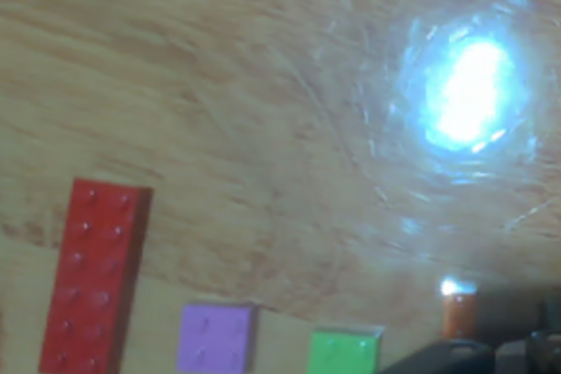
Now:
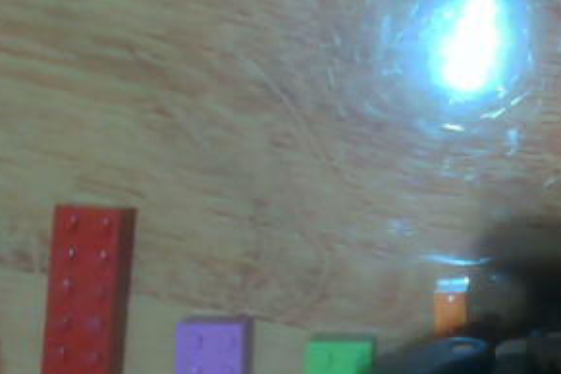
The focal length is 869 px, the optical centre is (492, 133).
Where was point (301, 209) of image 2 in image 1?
[317, 202]
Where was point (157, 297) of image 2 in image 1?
[165, 280]
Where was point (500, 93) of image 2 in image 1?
[522, 102]
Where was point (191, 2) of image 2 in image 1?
out of view
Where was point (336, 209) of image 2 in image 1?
[351, 204]
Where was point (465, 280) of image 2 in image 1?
[474, 283]
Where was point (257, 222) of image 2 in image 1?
[272, 212]
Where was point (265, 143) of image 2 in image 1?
[287, 134]
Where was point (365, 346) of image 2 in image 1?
[369, 342]
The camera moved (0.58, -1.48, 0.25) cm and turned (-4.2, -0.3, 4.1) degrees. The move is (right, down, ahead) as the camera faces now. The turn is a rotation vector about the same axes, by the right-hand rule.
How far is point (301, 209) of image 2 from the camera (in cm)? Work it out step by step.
In image 1: (317, 202)
Lens distortion: small
Without the rotation = (317, 202) rotated by (4.2, 0.3, -4.1) degrees = (325, 150)
Disparity in y = 150 - 209 = -59 px
Pixels from centre = 150 - 133 = 17 px
Depth = (focal length * move down - pixels from centre * move ahead) / disparity = (869 * (-1.48) - 17 * 0.25) / (-59) = (-1286.12 - 4.25) / (-59) = -1290.37 / (-59) = 21.9 cm
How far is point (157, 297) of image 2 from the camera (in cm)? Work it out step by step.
In image 1: (165, 280)
Lens distortion: small
Without the rotation = (165, 280) rotated by (4.2, 0.3, -4.1) degrees = (183, 237)
Disparity in y = 237 - 297 = -60 px
Pixels from centre = 237 - 133 = 104 px
Depth = (focal length * move down - pixels from centre * move ahead) / disparity = (869 * (-1.48) - 104 * 0.25) / (-60) = (-1286.12 - 26) / (-60) = -1312.12 / (-60) = 21.9 cm
